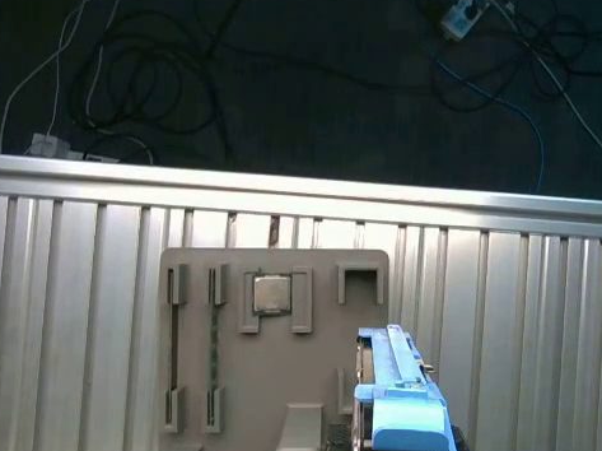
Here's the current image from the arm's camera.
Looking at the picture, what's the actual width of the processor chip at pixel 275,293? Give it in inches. 1.3 inches.
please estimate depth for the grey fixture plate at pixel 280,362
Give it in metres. 0.459 metres.
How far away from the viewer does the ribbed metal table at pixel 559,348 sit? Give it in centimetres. 48.5 centimetres.
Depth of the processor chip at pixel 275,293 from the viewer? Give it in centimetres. 45.3 centimetres.
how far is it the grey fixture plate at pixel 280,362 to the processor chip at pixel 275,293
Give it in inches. 2.5 inches.
